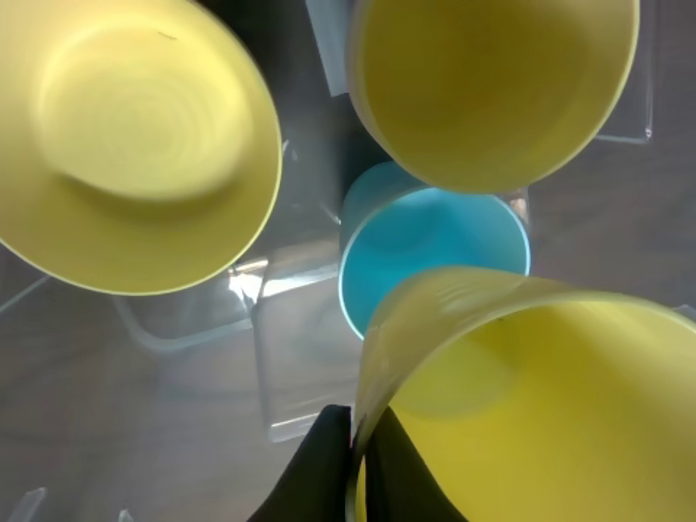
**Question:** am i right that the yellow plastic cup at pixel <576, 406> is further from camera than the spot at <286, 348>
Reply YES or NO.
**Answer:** NO

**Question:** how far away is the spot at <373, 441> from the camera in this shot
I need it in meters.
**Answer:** approx. 0.076m

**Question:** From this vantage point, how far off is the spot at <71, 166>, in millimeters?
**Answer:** approx. 213mm

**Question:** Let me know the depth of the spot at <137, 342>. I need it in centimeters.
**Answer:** approx. 28.5cm

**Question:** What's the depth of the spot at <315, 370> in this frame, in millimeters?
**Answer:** approx. 311mm

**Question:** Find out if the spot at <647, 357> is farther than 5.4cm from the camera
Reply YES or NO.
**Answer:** YES

